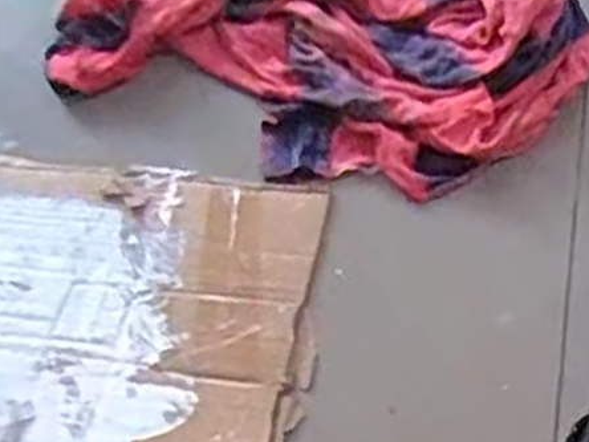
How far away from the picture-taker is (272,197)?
75.5 centimetres

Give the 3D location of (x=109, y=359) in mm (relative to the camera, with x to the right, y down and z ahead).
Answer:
(-122, 94, 696)

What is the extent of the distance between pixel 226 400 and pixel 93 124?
0.890 ft

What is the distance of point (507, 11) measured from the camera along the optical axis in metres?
0.754

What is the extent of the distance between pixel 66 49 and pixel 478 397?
1.394 ft

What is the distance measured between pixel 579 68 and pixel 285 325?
30.6 centimetres

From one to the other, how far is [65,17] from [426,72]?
0.985 feet

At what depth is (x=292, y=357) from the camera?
67.6 cm

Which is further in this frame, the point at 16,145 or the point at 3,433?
the point at 16,145

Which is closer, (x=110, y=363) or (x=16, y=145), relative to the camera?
(x=110, y=363)

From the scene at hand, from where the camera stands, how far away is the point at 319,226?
0.727m

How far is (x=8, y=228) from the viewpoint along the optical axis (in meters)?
0.762

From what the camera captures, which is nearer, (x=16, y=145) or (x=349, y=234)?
(x=349, y=234)

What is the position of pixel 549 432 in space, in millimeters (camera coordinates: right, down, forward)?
(167, 138, 630)

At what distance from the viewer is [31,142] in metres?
0.809

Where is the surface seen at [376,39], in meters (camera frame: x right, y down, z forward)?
(0.066, -0.144, 0.799)

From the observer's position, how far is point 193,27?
0.839 m

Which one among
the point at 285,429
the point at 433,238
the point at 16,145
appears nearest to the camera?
the point at 285,429

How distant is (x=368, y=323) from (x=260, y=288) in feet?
0.262

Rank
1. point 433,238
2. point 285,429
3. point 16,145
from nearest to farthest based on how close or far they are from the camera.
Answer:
point 285,429 < point 433,238 < point 16,145

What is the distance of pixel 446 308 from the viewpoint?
68.7cm

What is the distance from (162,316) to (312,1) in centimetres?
28.5

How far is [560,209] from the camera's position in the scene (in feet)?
2.330
